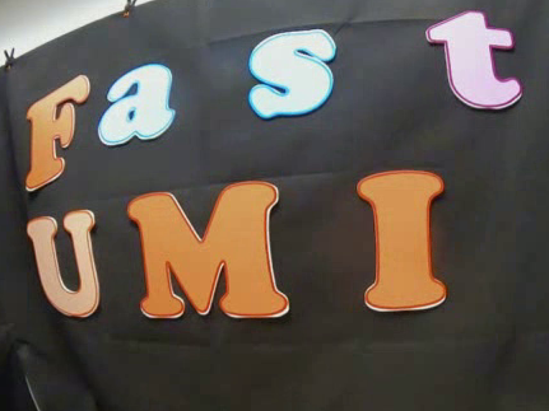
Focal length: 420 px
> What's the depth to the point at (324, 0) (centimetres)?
84.9cm
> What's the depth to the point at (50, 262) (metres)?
1.024m
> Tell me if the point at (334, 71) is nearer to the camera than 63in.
Yes
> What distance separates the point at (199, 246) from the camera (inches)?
34.1in
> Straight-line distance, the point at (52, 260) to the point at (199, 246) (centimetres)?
50.0cm
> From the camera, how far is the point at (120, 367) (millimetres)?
938mm
